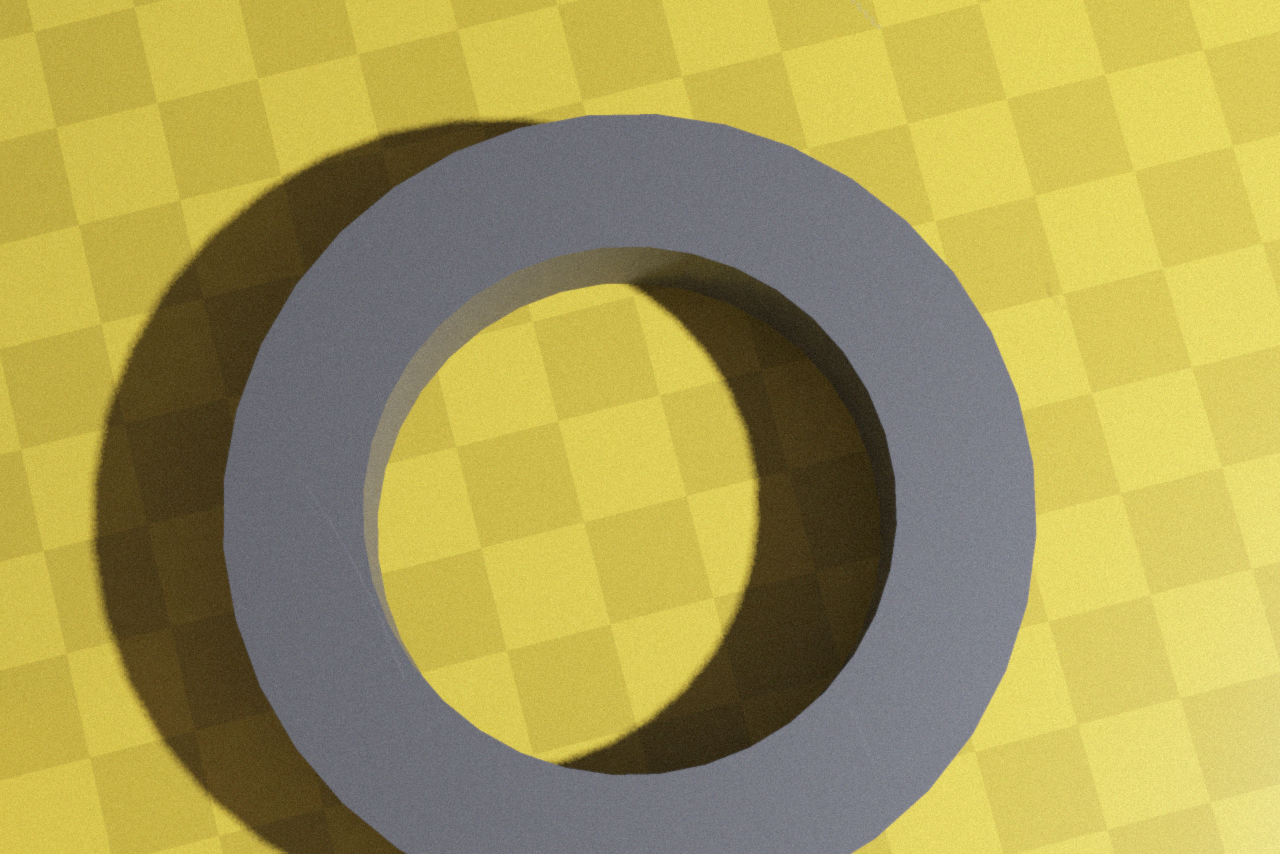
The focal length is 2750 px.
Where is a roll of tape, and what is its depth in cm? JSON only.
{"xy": [711, 243], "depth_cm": 39.7}
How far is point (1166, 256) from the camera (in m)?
0.422
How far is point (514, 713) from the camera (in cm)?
41.0
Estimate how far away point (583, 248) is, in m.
0.397
